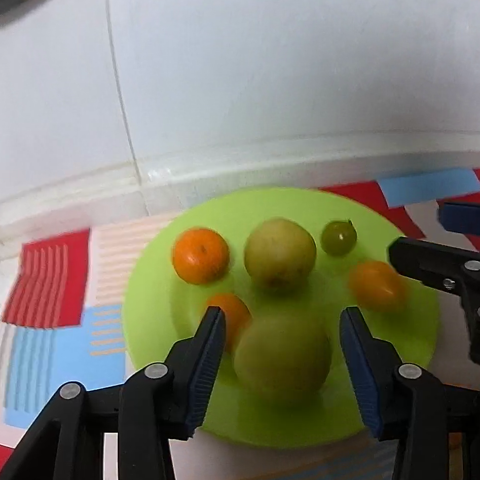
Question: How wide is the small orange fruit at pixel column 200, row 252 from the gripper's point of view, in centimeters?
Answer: 4.0 cm.

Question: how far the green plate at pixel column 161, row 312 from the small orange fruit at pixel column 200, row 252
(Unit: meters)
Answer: 0.049 m.

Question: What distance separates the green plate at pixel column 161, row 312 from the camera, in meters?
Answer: 0.186 m.

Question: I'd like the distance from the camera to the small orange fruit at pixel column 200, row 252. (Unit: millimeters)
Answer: 198 mm.

